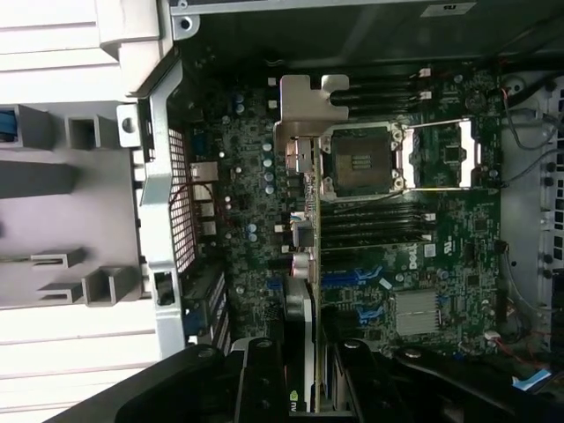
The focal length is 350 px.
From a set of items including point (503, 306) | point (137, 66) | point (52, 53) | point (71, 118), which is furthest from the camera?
point (503, 306)

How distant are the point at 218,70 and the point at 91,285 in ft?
0.78

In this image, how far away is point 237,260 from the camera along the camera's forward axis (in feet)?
1.16

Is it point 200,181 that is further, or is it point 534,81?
point 534,81

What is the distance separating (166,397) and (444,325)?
0.35m

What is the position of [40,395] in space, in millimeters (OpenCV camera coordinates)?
(-267, 200, 382)

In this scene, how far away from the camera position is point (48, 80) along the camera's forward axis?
1.128 ft

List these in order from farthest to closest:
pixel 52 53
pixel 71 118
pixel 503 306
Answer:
pixel 503 306, pixel 52 53, pixel 71 118

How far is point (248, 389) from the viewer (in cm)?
8.0

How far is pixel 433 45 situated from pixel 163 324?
0.30 meters

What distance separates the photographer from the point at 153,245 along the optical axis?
0.20m

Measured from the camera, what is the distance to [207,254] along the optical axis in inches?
13.18

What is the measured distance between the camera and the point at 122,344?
0.38 m

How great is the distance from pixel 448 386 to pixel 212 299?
0.21m

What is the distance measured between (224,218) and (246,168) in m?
0.06

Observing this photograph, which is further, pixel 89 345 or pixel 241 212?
pixel 89 345

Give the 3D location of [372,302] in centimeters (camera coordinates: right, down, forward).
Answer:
(9.5, 9.1, 36.1)

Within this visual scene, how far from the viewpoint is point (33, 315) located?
0.37 m

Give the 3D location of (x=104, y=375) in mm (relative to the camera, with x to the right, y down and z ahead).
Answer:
(-195, 177, 380)

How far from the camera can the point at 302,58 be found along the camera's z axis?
313 millimetres

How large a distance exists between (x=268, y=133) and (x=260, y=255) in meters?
0.12

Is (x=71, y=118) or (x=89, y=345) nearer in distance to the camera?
(x=71, y=118)

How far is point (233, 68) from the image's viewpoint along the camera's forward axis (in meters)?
0.31
